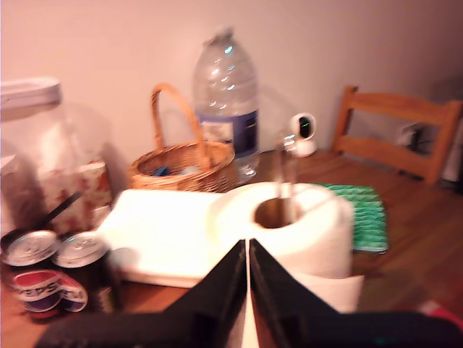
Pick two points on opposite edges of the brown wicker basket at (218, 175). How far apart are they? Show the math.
Actual size ≈ 15.0 cm
Opposite edges: (182, 189), (186, 101)
Size in the image = √((186 - 182)² + (189 - 101)²) = 88 px
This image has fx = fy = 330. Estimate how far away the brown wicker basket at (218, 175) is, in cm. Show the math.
Depth = focal length · actual size / size in the image = 330 · 15.0 / 88 = 56.2 cm
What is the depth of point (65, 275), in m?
0.393
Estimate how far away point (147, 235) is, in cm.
49.2
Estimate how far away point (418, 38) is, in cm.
117.8
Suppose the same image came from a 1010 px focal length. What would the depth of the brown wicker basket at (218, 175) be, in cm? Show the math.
Depth = focal length · actual size / size in the image = 1010 · 15.0 / 88 = 172.2 cm
